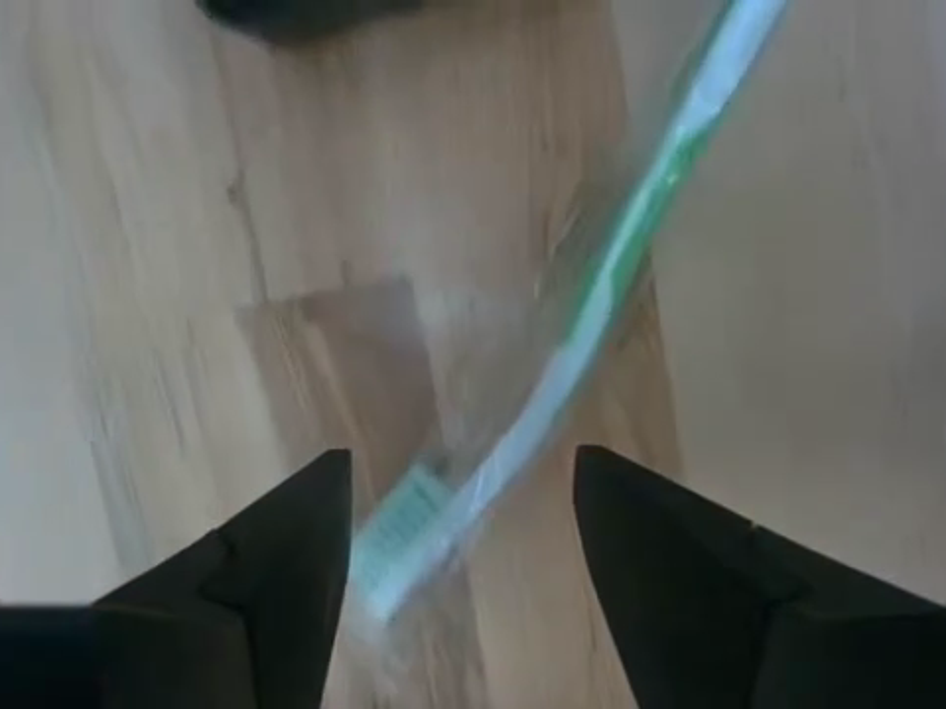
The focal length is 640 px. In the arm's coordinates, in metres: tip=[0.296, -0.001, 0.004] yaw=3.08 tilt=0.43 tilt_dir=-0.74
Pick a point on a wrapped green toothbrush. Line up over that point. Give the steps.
Wrapped green toothbrush: at (566, 335)
Spot straight below the gripper: (488, 455)
Gap right in the image ≈ 0.014 m
Gap up in the image ≈ 0.023 m
Image right, in the arm's axes = (cos(yaw), sin(yaw)) = (cos(3.08), sin(3.08)) = (-0.998, 0.062)
Image up, in the arm's axes = (-sin(yaw), cos(yaw)) = (-0.062, -0.998)
Move = gap right * image right + gap up * image up = 0.014 * (-0.998, 0.062) + 0.023 * (-0.062, -0.998) = (-0.015, -0.022) m
Target = tip + move = (0.296, -0.001) + (-0.015, -0.022) = (0.281, -0.023) m
Distance to move = sqrt((-0.015)^2 + (-0.022)^2) = 0.027 m
Lined up before the move (within 0.02 m)? 0.027 >= 0.02, so no
